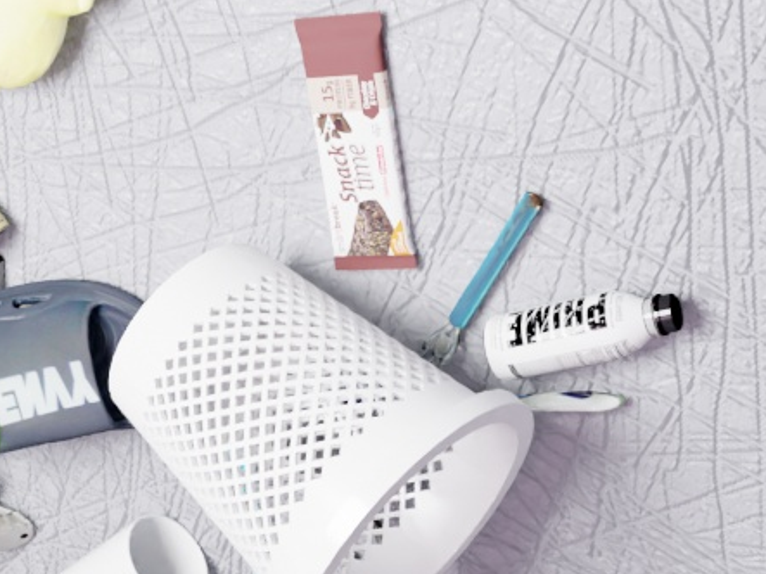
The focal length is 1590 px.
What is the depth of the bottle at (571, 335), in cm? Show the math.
Opposite edges: (485, 352), (684, 310)
True size parallel to the image plane ≈ 12.0 cm
Size in the image = sqrt((684 - 485)^2 + (352 - 310)^2) = 203 px
Distance from the camera = focal length * true size / size in the image = 1590 * 12.0 / 203 = 94.0 cm
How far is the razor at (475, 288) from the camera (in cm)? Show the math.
Opposite edges: (540, 194), (430, 361)
True size parallel to the image plane ≈ 12.2 cm
Size in the image = sqrt((540 - 430)^2 + (361 - 194)^2) = 200 px
Distance from the camera = focal length * true size / size in the image = 1590 * 12.2 / 200 = 97.0 cm
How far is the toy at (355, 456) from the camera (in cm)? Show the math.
Opposite edges: (279, 468), (414, 446)
True size parallel to the image plane ≈ 9.1 cm
Size in the image = sqrt((414 - 279)^2 + (468 - 446)^2) = 137 px
Distance from the camera = focal length * true size / size in the image = 1590 * 9.1 / 137 = 105.6 cm
